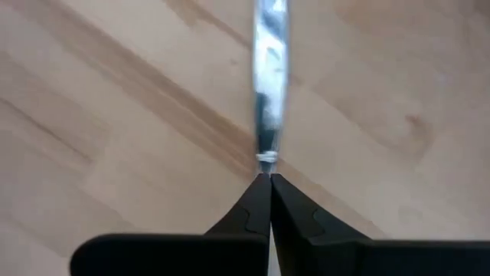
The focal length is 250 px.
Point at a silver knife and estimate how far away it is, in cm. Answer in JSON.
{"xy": [271, 34], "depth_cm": 15.2}
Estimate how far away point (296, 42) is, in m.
0.155
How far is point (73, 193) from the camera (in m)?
0.160
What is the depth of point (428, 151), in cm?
16.7
